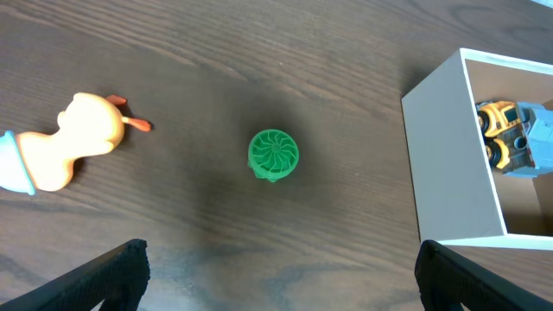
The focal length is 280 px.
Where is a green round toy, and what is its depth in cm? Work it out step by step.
Position in the image: (273, 151)
Edges: (273, 130), (273, 181)
Apparent size = 181 - 130 = 51 px
Physical size ≈ 5.3 cm
Distance from the camera = focal length × physical size / apparent size = 280 × 5.3 / 51 = 29.1 cm
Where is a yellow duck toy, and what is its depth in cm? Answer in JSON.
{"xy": [39, 155], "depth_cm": 22.6}
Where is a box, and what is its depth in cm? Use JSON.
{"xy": [482, 208], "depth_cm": 23.2}
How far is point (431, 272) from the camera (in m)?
0.086
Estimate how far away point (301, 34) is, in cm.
37.7
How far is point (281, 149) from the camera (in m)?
0.285
